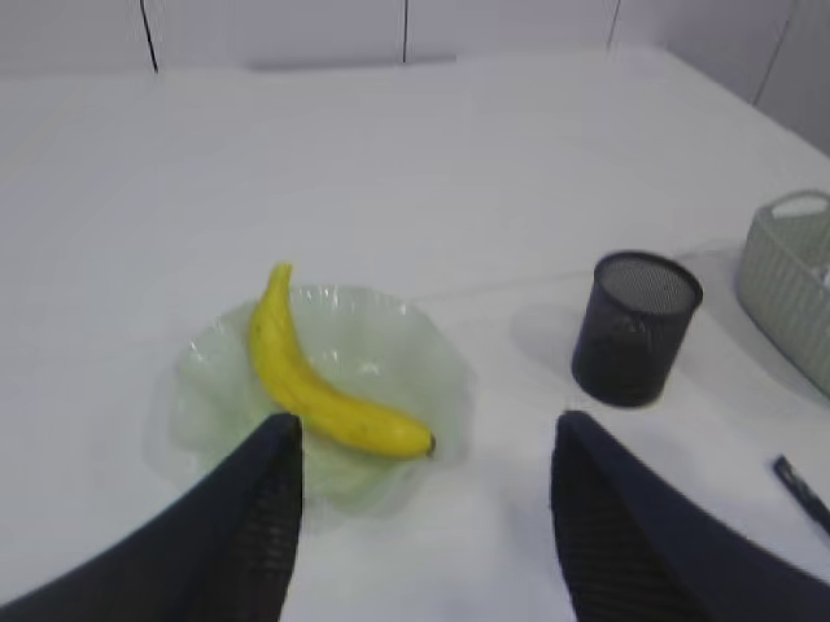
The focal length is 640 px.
[request] please estimate depth for the plate at (209, 390)
In centimeters, please.
[reply] 48.4 cm
[request] If you measured straight from the pen holder at (634, 331) to the plate at (209, 390) with a ruler, what would you get? In centimeters, please.
[reply] 32.8 cm
[request] What is the length of the pen holder at (634, 331) at its widest or tallest, whichever is longer? In centimeters, please.
[reply] 13.0 cm
